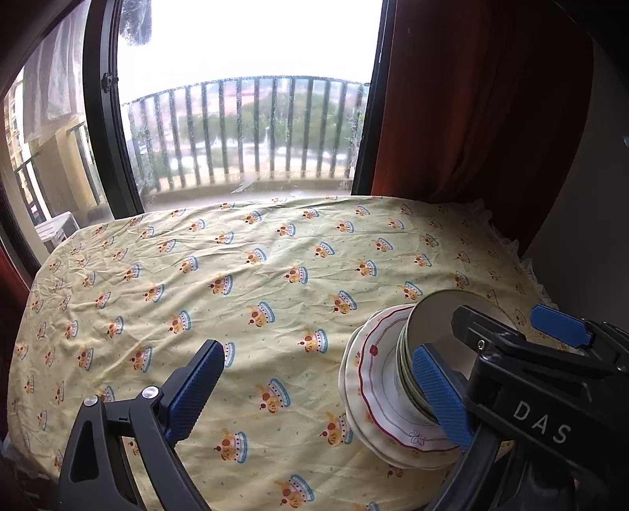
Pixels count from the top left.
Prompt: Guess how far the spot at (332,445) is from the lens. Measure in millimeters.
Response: Roughly 214 mm from the viewpoint.

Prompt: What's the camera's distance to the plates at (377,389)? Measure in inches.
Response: Looks like 8.8 in.

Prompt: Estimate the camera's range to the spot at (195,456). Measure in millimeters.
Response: The spot at (195,456) sits about 182 mm away.

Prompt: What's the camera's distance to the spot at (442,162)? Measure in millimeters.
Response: Estimated at 486 mm.

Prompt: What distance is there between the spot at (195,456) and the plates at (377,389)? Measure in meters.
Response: Approximately 0.213 m.

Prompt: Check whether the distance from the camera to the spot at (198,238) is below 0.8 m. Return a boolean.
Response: True

